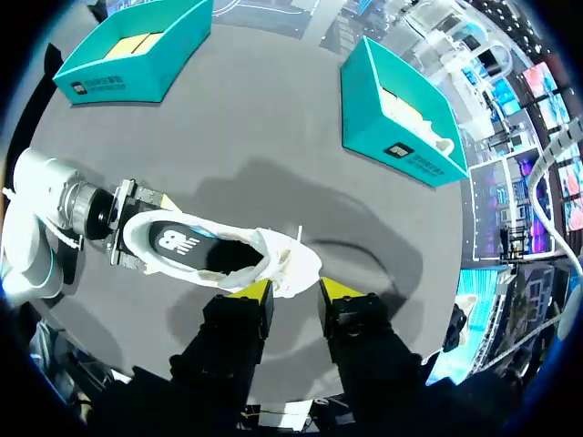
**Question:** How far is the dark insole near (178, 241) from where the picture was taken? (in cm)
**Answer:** I'd estimate 23.9 centimeters.

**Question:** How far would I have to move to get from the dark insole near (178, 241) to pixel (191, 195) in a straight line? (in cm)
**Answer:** About 8.8 centimeters, straight-line.

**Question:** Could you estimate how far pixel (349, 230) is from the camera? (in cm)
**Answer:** Estimated at 37.7 centimeters.

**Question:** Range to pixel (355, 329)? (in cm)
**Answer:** The depth is 7.0 centimeters.

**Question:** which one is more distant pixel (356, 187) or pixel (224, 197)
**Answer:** Pixel (356, 187) sits farther back.

